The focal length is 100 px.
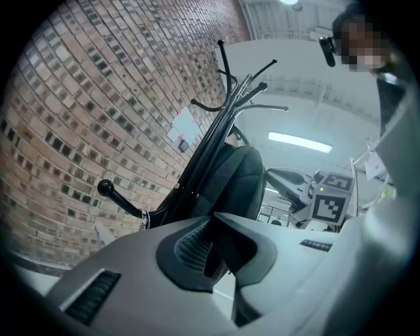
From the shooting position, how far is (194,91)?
75.7 cm

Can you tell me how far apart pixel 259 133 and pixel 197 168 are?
2.440m

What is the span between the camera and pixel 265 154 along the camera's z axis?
2666 mm

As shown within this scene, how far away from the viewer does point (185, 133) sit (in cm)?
81.9

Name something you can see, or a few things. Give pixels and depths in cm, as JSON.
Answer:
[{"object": "backpack", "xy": [237, 183], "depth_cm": 21.3}]

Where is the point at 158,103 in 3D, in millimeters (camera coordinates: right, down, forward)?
(-349, -423, 550)

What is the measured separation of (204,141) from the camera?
0.742 ft

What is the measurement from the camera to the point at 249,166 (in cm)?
22.1

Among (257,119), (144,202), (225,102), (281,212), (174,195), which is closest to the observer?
(174,195)

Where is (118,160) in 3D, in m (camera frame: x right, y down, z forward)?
(-0.531, -0.039, 0.448)

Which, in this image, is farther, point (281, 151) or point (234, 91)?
point (281, 151)

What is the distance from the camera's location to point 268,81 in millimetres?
1149

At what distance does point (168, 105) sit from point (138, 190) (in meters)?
0.639

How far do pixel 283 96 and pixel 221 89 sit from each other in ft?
3.370

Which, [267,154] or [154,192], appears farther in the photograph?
[267,154]

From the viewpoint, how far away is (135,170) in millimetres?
545

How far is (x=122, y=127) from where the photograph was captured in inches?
16.52

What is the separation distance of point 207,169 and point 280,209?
457.3 centimetres
